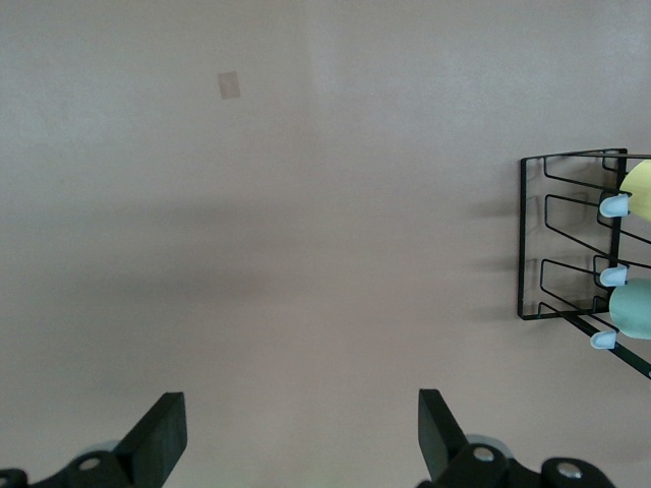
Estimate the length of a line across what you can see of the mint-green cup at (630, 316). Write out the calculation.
True size ≈ 5.9 cm
Opposite edges: (630, 280), (630, 337)
Apparent size = 337 − 280 = 57 px
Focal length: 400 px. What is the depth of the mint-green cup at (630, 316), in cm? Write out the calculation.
Depth = focal length × true size / apparent size = 400 × 5.9 / 57 = 41.4 cm
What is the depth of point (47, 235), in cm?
52.2
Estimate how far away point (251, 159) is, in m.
0.50
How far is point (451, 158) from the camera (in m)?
0.50
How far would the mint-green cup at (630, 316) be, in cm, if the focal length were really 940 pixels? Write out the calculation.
Depth = focal length × true size / apparent size = 940 × 5.9 / 57 = 97.3 cm
